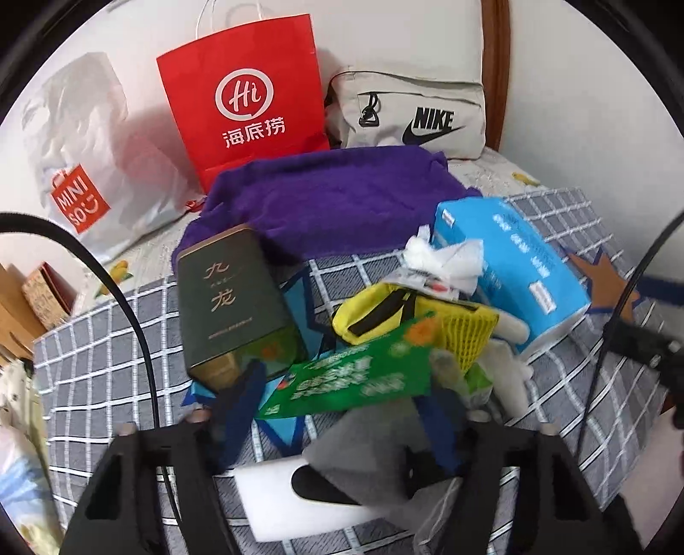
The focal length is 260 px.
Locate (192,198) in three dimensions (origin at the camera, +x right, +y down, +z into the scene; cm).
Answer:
(-24.8, -16.8, 37.8)

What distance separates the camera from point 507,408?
0.479 ft

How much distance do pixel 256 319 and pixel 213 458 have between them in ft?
0.338

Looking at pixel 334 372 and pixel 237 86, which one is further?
pixel 237 86

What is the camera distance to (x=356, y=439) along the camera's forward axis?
0.120m

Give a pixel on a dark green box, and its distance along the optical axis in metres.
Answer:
(233, 299), 0.167 metres

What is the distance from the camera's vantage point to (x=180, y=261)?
7.85 inches

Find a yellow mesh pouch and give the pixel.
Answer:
[410, 316]

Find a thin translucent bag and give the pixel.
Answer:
(437, 514)

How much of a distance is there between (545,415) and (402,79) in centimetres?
51.4

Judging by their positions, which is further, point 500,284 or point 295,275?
point 295,275

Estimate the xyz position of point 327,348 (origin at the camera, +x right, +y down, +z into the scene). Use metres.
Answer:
(-0.008, 0.042, 0.210)

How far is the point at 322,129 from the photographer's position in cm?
35.5

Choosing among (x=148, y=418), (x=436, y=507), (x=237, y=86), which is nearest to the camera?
(x=436, y=507)

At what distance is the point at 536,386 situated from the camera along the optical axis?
163 millimetres

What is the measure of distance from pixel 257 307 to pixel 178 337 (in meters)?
0.121

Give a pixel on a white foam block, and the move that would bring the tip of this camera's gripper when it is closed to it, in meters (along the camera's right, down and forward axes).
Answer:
[290,500], offset (-0.024, 0.073, -0.024)

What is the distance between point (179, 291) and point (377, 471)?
18.5 centimetres

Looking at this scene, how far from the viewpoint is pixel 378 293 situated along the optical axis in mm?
198

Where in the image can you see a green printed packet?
(355, 376)

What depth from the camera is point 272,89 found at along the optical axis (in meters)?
0.282

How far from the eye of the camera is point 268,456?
15.6cm
